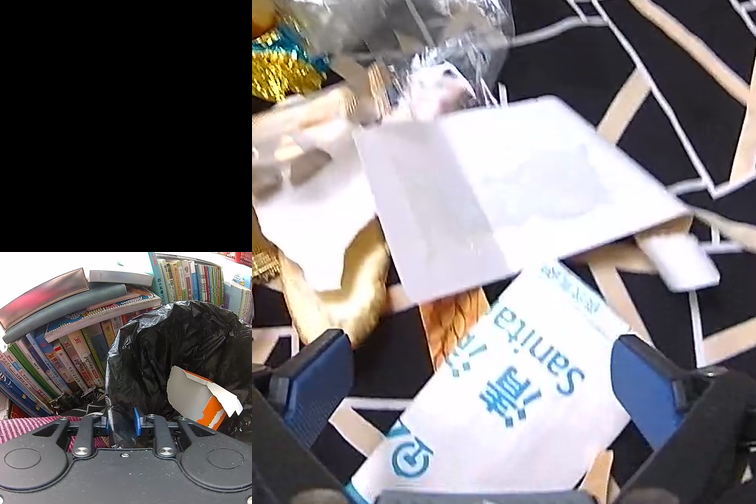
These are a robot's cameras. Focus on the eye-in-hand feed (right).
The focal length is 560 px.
Report the depth value at the surface at column 739, row 222. [centimetres] Reply in plain English.
Answer:
Somewhere near 21 centimetres.
Report the depth value at the surface at column 622, row 465. [centimetres] Reply in plain English.
Answer:
Somewhere near 18 centimetres.
Report the depth value at the surface at column 629, row 275. [centimetres] Reply in plain English.
Answer:
Somewhere near 20 centimetres.
